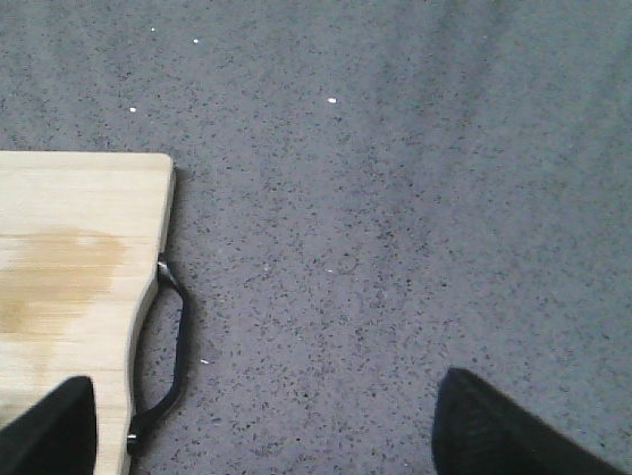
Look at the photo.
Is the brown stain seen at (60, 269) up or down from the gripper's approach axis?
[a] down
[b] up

a

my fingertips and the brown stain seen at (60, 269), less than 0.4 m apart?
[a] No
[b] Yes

b

